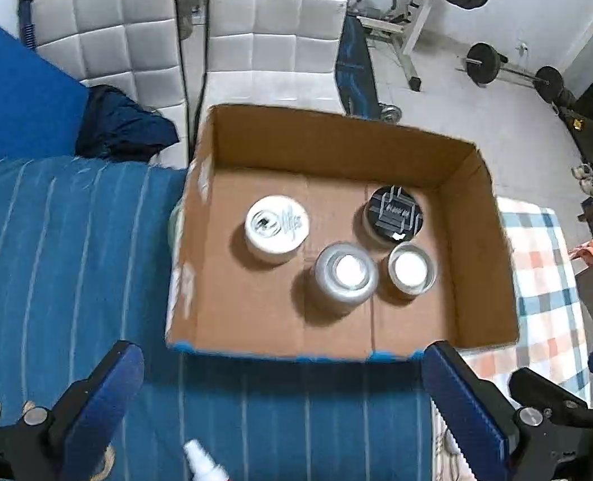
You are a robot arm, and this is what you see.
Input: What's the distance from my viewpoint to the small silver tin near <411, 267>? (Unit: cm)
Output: That's 39.4 cm.
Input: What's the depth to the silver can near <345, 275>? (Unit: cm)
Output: Estimated at 35.3 cm.
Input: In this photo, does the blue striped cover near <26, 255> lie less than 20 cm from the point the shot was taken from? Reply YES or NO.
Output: NO
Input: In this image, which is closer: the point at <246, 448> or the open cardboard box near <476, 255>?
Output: The point at <246, 448> is nearer.
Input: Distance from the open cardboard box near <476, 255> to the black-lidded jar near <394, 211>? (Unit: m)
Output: Around 0.117 m, point to point.
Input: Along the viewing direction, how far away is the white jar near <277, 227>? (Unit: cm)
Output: Depth: 37.0 cm.
